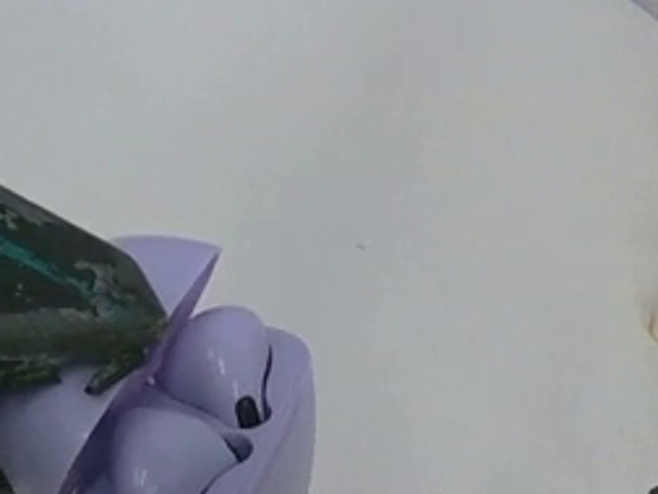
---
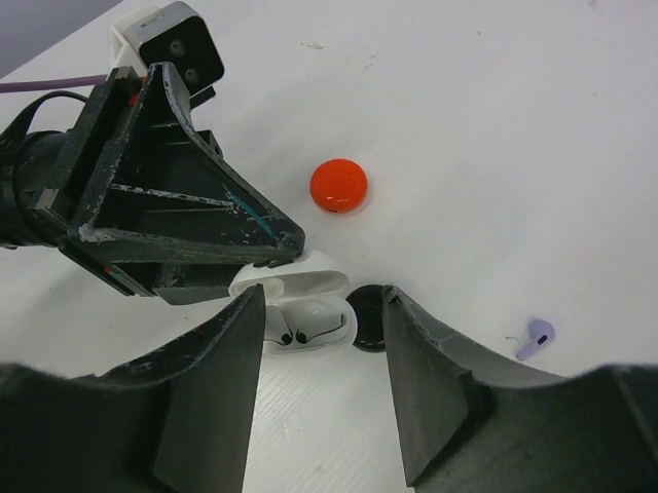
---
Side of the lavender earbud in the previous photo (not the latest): left.
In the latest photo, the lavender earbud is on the right.
